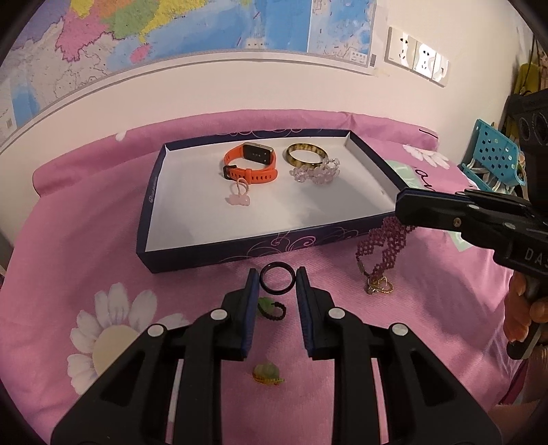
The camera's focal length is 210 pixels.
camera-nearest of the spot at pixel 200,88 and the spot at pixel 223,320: The spot at pixel 223,320.
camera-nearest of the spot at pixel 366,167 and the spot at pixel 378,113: The spot at pixel 366,167.
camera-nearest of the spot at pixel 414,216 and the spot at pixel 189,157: The spot at pixel 414,216.
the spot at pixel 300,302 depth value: 9.3 centimetres.
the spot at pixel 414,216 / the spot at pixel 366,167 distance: 21.5 centimetres.
